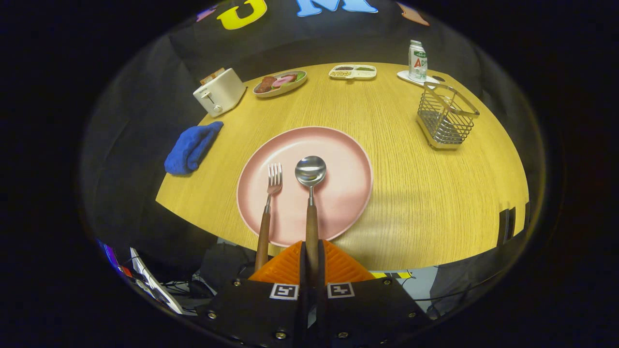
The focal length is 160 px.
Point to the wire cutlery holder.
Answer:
[448, 116]

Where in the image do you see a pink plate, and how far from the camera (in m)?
(338, 159), 0.238 m

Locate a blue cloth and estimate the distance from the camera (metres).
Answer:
(191, 147), 0.324 metres

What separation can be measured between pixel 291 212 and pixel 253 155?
12.7 cm

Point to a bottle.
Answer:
(417, 60)

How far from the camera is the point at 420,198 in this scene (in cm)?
18.2

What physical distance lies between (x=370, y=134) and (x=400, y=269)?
0.819 ft

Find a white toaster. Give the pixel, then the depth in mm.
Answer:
[220, 92], 384 mm

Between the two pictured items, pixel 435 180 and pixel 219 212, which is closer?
pixel 435 180

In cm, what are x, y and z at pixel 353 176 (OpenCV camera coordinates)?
(5.7, -0.6, 21.7)

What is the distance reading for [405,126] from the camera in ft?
0.82

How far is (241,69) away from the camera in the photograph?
60.0 cm

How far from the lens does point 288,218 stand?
212 mm

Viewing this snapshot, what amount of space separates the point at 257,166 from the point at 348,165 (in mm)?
151

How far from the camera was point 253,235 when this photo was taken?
220 millimetres

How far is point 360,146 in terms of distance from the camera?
214 mm

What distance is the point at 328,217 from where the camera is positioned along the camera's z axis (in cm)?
19.9

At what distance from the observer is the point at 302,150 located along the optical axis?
264 millimetres

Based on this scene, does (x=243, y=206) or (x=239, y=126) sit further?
(x=239, y=126)

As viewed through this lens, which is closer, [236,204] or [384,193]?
[384,193]

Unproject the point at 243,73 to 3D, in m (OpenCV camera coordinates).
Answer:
(-0.397, -0.693, 0.630)

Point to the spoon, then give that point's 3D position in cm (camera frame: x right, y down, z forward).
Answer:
[311, 171], at (-0.3, -1.3, 21.4)

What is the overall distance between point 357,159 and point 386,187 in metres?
0.06
